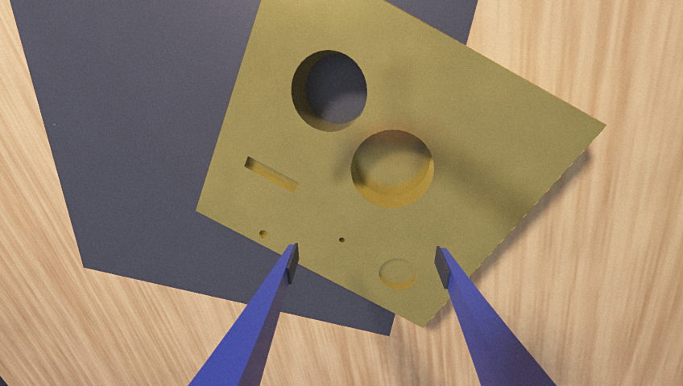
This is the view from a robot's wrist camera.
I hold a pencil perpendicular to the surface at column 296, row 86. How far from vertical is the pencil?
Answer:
~90°
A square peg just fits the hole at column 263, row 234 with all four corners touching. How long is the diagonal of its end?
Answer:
~0.7 centimeters
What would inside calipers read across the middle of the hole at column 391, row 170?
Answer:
~5.3 centimeters
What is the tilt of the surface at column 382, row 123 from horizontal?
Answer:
~0°
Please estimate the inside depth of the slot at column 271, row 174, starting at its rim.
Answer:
~0.6 centimeters
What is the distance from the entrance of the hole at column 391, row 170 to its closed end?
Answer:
~2.2 centimeters
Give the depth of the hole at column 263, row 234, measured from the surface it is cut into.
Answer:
~0.4 centimeters
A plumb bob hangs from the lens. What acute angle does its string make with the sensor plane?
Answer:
~66°
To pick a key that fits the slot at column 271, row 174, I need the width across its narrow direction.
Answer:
~0.9 centimeters
